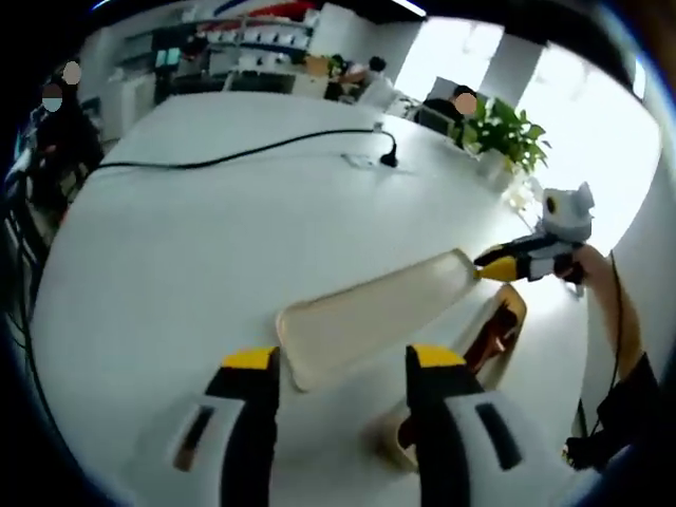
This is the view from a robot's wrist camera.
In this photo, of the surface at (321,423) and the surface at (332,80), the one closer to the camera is the surface at (321,423).
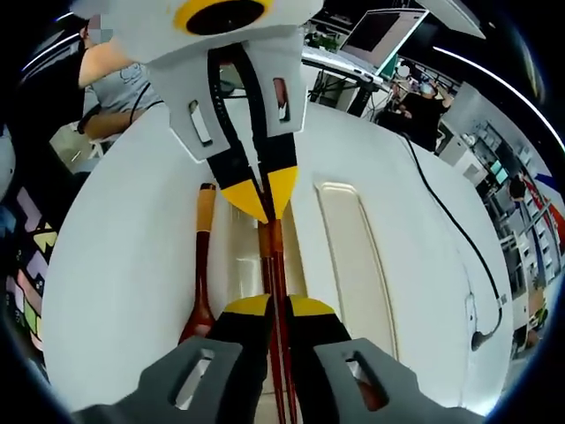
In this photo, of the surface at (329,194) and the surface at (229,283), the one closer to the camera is the surface at (229,283).
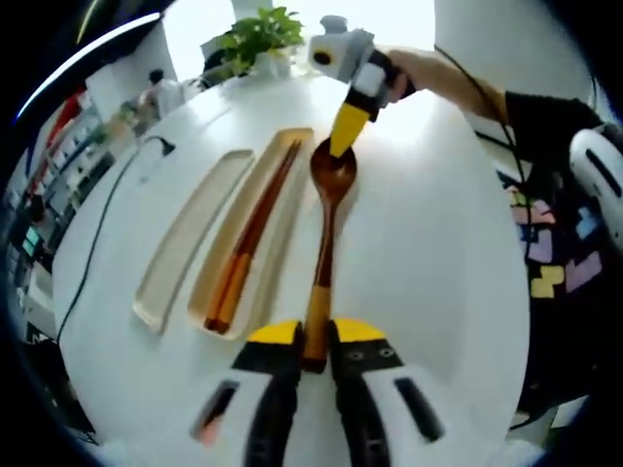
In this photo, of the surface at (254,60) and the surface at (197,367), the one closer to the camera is the surface at (197,367).
